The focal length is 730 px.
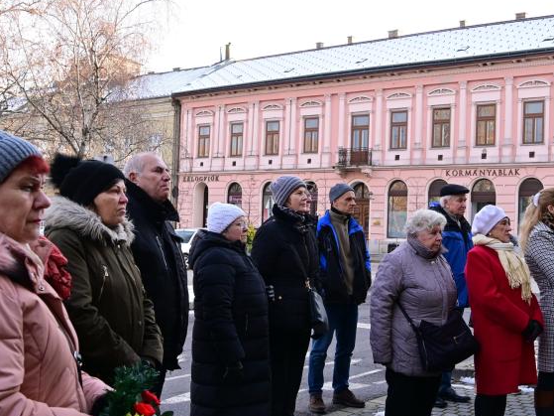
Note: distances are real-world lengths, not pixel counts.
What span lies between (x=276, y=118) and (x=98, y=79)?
817 inches

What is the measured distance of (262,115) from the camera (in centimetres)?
4699

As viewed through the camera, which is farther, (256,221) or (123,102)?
(256,221)

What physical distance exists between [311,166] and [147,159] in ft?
132

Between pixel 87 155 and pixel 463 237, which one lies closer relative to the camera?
pixel 463 237

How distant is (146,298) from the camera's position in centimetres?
424

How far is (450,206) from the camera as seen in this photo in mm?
7819

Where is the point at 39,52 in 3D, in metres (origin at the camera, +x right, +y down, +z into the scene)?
(-8.11, -5.31, 25.31)

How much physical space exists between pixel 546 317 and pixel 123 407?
460 cm

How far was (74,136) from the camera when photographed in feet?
87.8

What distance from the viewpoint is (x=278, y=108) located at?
46.3 metres

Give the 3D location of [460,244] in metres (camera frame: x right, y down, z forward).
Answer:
(1.97, 0.39, 7.69)

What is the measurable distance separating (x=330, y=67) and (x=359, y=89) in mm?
3264

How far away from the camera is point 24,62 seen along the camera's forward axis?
24502 millimetres

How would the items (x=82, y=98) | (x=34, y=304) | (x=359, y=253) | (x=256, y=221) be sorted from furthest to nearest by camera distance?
(x=256, y=221)
(x=82, y=98)
(x=359, y=253)
(x=34, y=304)

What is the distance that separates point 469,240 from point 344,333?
1.81m

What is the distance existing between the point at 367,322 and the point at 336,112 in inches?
1186

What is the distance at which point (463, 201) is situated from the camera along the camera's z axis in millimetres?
7851

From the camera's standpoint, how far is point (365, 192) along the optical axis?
43.3m

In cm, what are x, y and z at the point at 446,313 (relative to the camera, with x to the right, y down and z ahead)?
(132, 82, 559)

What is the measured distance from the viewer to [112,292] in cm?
373

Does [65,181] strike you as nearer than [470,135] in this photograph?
Yes

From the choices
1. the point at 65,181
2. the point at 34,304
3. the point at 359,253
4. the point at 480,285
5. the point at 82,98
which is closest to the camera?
the point at 34,304
